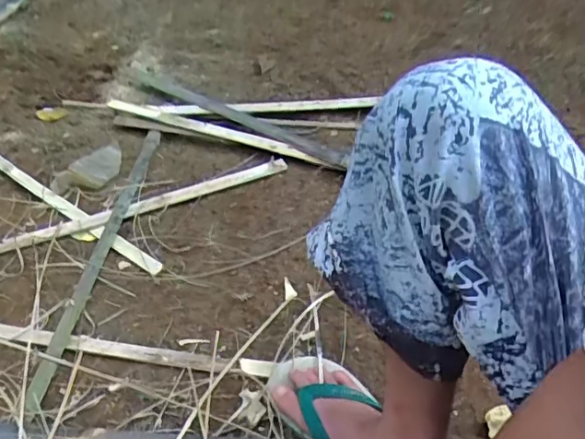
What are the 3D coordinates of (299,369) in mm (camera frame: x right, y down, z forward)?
(10, 203, 763)

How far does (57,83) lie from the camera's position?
1.367 m

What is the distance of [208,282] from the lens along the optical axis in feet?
2.957

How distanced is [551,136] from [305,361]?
476mm

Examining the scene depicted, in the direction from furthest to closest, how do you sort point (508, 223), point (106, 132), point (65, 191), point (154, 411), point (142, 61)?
point (142, 61) > point (106, 132) > point (65, 191) > point (154, 411) > point (508, 223)

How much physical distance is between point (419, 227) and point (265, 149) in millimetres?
669

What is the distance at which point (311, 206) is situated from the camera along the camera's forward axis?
102.9 centimetres

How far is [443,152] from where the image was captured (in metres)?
0.404

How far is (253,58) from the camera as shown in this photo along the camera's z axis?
1.431m

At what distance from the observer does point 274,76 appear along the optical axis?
53.30 inches

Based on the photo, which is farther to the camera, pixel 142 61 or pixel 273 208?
pixel 142 61

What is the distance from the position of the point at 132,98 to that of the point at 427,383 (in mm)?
1015

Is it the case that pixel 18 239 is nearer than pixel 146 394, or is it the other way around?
pixel 146 394

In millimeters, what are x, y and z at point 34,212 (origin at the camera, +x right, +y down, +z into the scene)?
(-461, -12, 993)

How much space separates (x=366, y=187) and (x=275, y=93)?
84.8 centimetres

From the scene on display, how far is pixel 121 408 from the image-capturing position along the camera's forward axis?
761 millimetres

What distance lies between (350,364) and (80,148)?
71.9 cm

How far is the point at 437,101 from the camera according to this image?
0.404 meters

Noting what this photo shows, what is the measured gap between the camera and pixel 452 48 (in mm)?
1479

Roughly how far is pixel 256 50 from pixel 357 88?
13.29 inches

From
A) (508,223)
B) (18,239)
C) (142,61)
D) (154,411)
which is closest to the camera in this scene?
(508,223)

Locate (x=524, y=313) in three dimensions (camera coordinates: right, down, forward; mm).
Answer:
(169, 68, 416)
